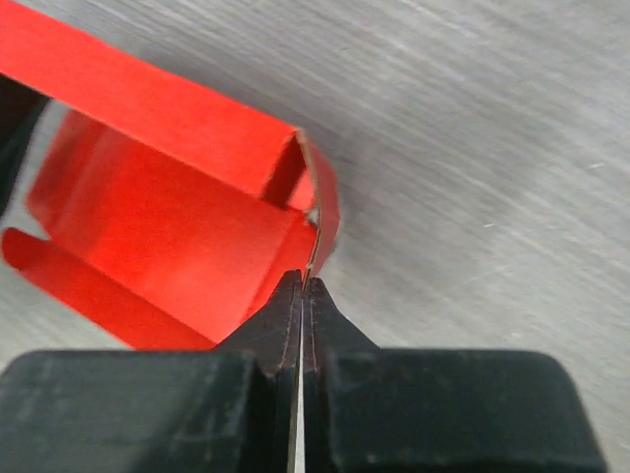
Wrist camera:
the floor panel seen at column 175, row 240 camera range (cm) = 20.5
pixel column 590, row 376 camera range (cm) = 18.4
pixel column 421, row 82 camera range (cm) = 17.9
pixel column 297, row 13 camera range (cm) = 18.5
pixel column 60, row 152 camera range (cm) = 20.9
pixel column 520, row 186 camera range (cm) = 17.7
